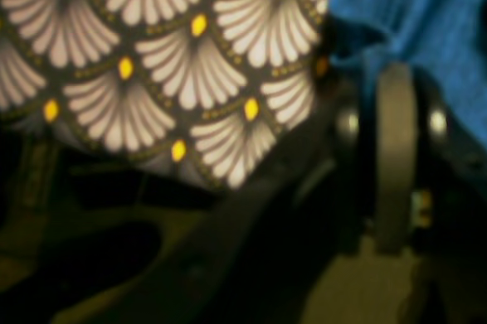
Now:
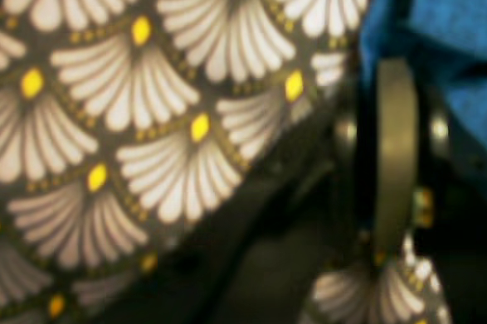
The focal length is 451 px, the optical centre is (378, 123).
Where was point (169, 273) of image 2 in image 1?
on the gripper
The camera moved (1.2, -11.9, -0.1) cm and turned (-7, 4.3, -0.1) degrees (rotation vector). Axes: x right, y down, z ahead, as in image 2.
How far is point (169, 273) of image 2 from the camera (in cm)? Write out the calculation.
In image 1: it moves with the camera, so can't triangulate
Estimated depth ≈ 6.2 cm
